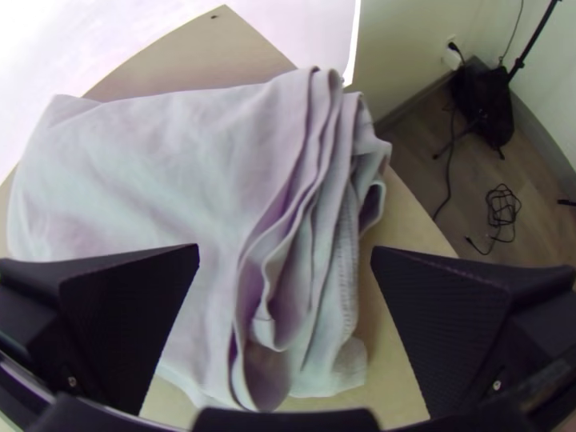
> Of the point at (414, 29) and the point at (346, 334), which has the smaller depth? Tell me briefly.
The point at (346, 334), it seems.
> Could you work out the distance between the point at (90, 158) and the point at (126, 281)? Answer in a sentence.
My estimate is 13.4 centimetres.
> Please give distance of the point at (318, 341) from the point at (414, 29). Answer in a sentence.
I get 80.3 centimetres.
